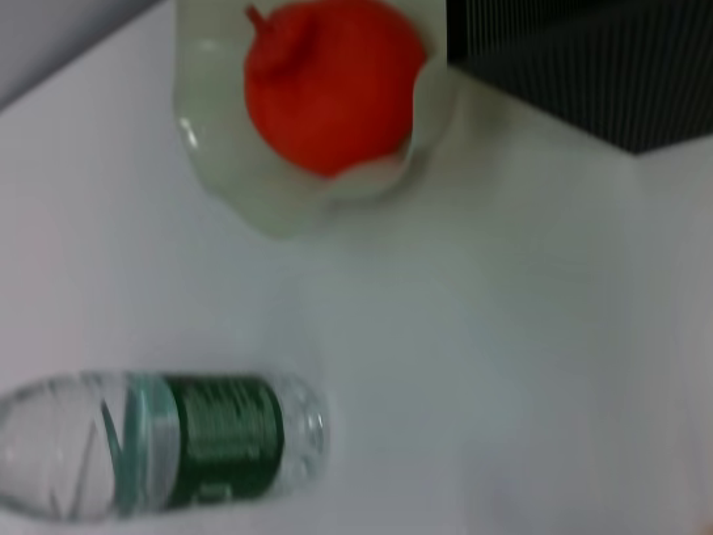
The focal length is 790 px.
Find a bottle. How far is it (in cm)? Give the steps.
Position in the image: (97, 446)
Edge pixels: (163, 375), (163, 510)
Size in the image = 510 - 375 = 135 px
Physical size ≈ 5.4 cm
Distance = focal length × physical size / size in the image = 790 × 5.4 / 135 = 31.6 cm
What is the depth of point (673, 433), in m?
0.273
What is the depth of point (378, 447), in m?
0.363
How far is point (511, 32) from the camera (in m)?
0.245
